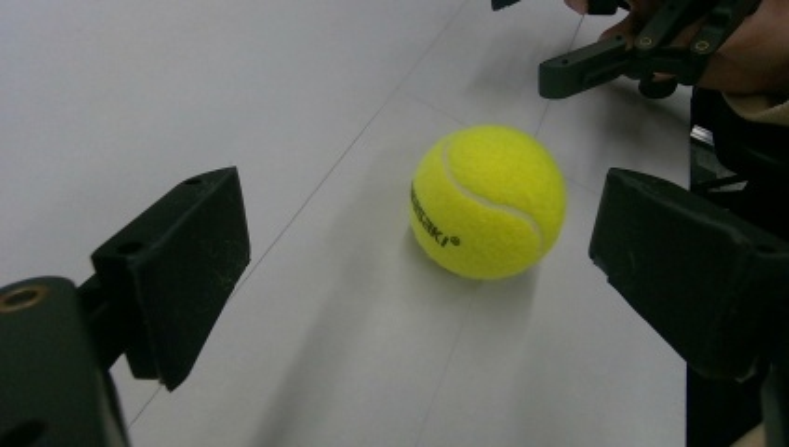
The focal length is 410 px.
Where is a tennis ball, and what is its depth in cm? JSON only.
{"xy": [488, 183], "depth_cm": 14.6}
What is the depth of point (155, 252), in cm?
6.4
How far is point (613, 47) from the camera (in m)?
0.196
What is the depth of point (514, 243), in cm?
14.9
